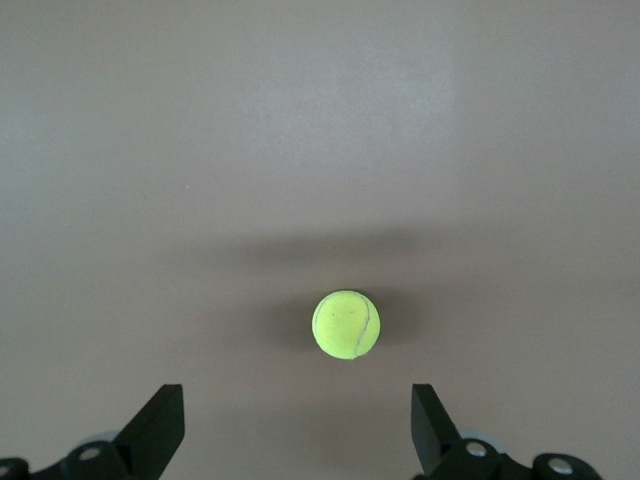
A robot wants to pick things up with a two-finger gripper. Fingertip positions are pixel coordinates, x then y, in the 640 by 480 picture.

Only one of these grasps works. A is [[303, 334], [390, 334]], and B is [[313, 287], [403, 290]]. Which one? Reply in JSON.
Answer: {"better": "A", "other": "slips"}

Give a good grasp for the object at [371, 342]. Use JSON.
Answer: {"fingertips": [[303, 321], [389, 319]]}

